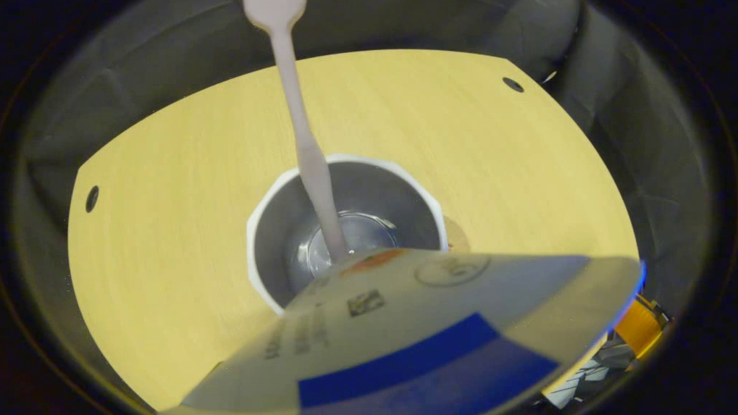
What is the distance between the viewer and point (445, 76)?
0.314m

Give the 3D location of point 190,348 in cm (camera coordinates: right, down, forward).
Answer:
(-17.9, 16.5, 13.6)

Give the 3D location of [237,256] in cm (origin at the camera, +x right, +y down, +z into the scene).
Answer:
(-12.2, 5.2, 18.3)

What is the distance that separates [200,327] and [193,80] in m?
0.512

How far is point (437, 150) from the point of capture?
0.817 feet

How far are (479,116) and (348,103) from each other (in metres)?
0.189

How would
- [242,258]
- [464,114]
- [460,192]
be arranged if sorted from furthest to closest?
[464,114], [460,192], [242,258]

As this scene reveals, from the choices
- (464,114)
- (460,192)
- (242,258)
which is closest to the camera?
(242,258)

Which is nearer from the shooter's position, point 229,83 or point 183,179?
point 183,179

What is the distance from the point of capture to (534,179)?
0.844 ft

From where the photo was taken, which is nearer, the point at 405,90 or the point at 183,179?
the point at 183,179

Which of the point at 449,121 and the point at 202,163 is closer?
the point at 202,163

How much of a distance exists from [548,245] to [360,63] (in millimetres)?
411

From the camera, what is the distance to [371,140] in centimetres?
24.4

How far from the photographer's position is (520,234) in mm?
224

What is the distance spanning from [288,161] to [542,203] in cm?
32.3

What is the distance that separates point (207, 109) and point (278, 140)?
0.164 metres

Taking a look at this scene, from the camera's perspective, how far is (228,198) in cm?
20.3

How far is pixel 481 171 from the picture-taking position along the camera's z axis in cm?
24.7

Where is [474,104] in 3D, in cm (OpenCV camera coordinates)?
(16.5, -17.8, 29.4)

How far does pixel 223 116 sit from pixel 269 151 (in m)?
0.116

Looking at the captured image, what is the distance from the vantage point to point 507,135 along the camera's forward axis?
11.01 inches

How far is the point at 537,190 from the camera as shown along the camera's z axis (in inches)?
9.87
